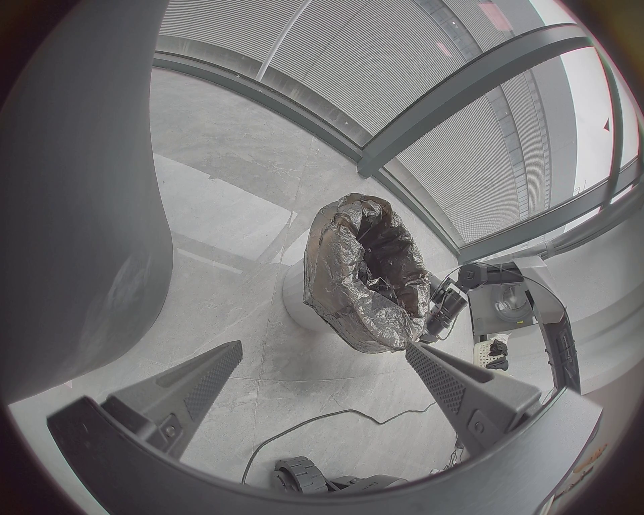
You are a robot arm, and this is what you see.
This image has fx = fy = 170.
### Tell me: the surface at (422,400) or the surface at (268,360), which is nearer the camera?
the surface at (268,360)

### Distance between the surface at (194,334) and the surface at (422,400) please
about 34.7 in

### is the surface at (194,334) behind the surface at (202,213) depth-wise
True or false?
false

